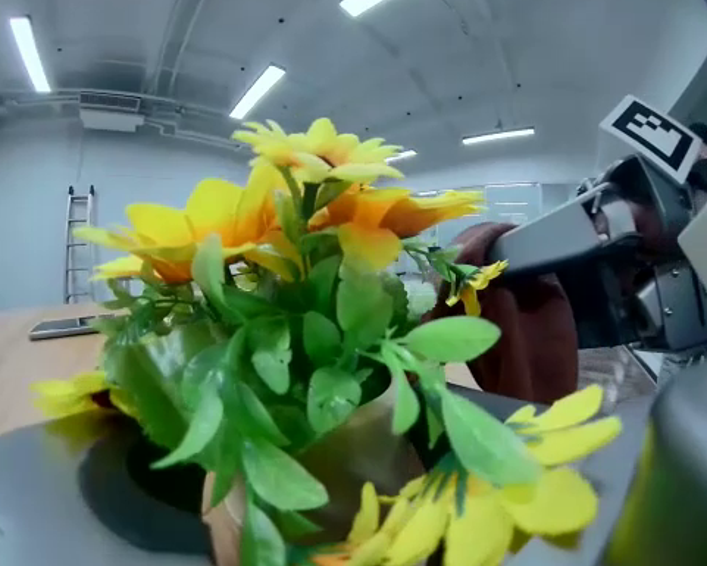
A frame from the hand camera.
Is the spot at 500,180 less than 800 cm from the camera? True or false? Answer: true
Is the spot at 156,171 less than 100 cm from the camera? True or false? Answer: false
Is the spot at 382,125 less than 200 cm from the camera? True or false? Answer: false
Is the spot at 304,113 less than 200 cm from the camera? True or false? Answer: false
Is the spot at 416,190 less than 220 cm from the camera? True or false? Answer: false
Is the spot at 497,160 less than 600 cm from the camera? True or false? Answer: true
